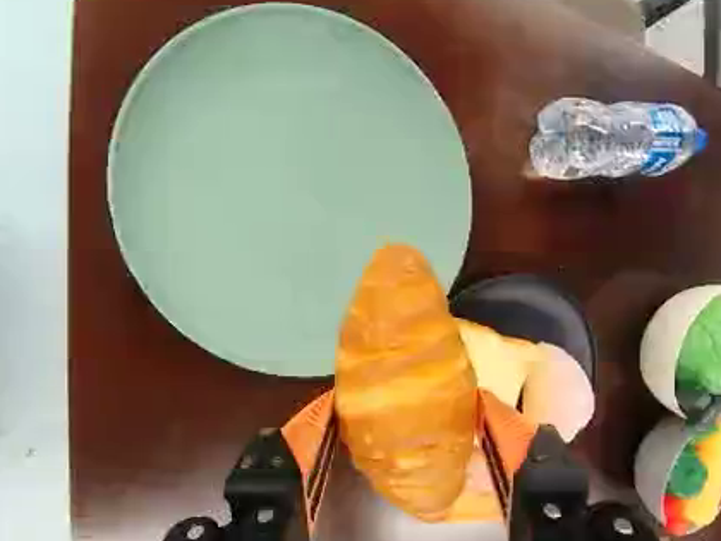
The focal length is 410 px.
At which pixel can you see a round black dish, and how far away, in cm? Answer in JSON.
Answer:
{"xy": [538, 304], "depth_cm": 39.5}

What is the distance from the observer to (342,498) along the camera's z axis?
36.6 cm

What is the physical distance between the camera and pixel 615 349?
45.2 centimetres

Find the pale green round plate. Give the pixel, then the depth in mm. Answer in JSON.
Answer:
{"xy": [289, 182], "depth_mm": 312}

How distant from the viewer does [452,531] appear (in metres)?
0.411

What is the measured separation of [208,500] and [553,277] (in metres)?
0.378

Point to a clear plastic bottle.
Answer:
(596, 139)

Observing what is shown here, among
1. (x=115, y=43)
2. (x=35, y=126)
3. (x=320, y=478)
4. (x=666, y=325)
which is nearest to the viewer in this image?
(x=320, y=478)

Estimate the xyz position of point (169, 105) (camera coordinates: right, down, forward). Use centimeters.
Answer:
(-11.5, -9.8, 27.7)

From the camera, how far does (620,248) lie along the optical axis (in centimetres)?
43.2

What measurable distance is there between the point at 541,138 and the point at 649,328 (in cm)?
26.9

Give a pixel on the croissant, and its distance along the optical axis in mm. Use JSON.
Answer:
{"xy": [402, 380], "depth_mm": 161}

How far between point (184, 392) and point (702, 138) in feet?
1.709

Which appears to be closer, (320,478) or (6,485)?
(320,478)

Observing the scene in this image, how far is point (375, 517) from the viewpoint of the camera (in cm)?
37.9

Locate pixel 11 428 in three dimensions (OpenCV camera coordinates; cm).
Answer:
(-75.3, 34.5, 92.6)

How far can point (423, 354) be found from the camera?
0.162 meters

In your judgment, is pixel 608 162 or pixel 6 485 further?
pixel 6 485

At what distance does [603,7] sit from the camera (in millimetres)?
669

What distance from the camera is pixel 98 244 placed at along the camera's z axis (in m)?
0.288

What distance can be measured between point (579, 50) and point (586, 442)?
1.397 feet
